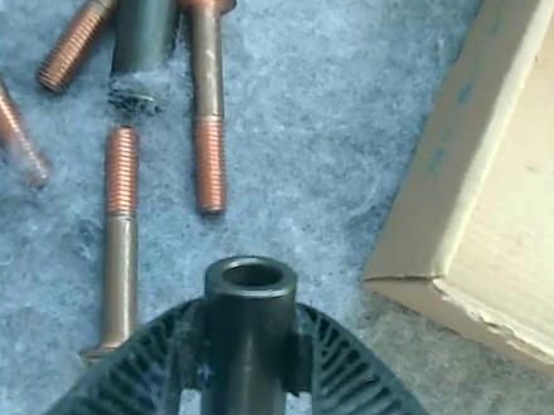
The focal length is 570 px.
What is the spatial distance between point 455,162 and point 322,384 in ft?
0.250

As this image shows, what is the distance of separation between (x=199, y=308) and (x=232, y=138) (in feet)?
0.250

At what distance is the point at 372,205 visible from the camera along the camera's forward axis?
188 mm

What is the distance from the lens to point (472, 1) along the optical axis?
20.7cm

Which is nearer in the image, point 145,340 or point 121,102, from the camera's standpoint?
point 145,340

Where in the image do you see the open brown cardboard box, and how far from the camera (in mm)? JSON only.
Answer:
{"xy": [462, 147], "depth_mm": 149}

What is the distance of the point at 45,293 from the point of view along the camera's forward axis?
0.540ft

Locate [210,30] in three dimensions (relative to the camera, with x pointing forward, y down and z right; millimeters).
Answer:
(176, -55, -20)

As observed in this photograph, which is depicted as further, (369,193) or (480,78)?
(369,193)

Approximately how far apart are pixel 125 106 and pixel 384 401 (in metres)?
0.118

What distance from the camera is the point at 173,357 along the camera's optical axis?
104 millimetres

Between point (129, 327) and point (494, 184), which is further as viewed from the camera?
point (494, 184)

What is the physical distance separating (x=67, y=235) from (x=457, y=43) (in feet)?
0.483

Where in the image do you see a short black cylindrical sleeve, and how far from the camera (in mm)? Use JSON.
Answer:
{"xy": [248, 374], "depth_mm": 115}

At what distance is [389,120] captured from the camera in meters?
0.194

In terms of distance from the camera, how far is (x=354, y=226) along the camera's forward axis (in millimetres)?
185

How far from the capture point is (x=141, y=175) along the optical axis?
0.175 metres

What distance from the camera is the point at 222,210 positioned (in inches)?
6.91

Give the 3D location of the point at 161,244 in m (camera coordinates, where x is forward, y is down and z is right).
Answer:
(0.173, 0.011, -0.035)
